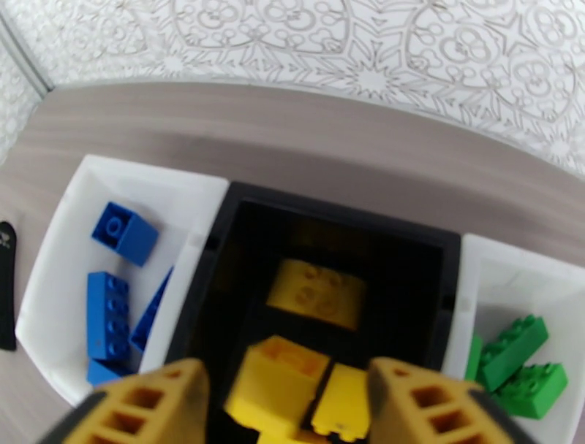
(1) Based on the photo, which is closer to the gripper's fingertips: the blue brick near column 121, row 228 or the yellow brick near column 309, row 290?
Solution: the yellow brick
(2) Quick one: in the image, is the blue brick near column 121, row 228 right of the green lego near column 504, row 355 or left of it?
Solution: left
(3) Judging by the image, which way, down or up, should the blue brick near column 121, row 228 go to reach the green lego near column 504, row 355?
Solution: down
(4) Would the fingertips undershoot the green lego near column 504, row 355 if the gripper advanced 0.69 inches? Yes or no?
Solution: yes
